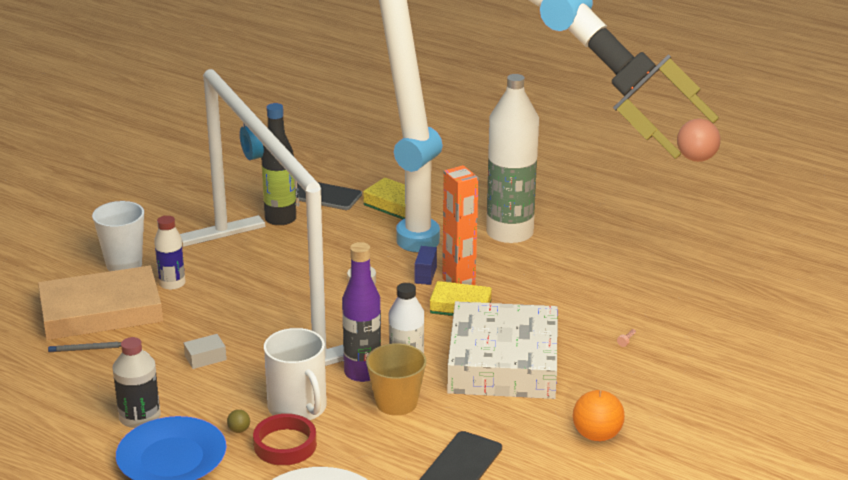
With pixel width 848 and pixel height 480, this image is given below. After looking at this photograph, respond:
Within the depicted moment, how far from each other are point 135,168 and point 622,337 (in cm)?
108.9

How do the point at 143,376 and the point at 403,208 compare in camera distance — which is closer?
the point at 143,376

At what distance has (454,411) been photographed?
7.521ft

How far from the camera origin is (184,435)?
7.315ft

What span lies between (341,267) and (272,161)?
238 mm

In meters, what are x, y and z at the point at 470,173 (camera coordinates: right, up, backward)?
(0.078, 0.112, -2.499)

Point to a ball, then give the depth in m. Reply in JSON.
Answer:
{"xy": [238, 421], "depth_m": 2.224}

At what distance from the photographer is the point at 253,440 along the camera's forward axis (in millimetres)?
2202

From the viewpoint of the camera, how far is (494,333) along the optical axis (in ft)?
7.80

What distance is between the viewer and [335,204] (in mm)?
2829

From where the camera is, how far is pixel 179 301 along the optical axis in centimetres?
255.4

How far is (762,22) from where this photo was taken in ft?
11.89

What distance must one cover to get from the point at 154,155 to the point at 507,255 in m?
0.80

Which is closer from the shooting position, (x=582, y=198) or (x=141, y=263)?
(x=141, y=263)

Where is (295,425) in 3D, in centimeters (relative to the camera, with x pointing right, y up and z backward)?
(-19.4, -28.0, -224.5)

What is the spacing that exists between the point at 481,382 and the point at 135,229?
0.69 metres

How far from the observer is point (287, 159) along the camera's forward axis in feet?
7.54

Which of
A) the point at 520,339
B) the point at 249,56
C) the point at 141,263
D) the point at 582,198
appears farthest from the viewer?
the point at 249,56
